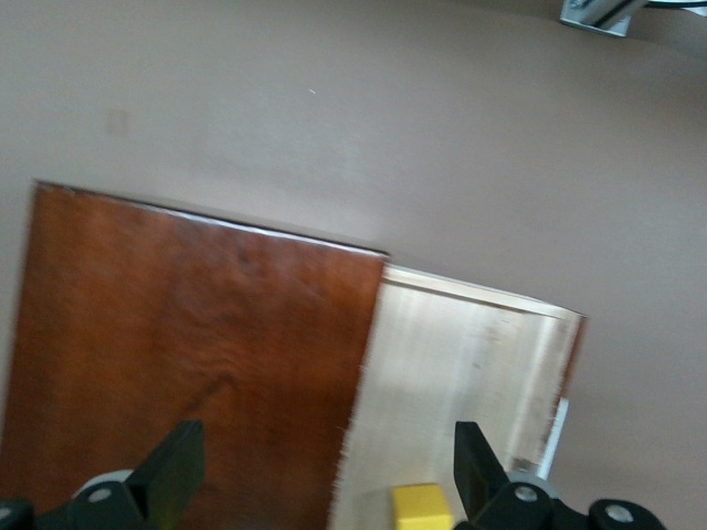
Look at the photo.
Q: Find the block and give the pixel.
A: <422, 506>
Q: drawer visible? True or false?
A: true
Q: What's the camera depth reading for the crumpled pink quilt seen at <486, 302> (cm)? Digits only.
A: crumpled pink quilt not visible
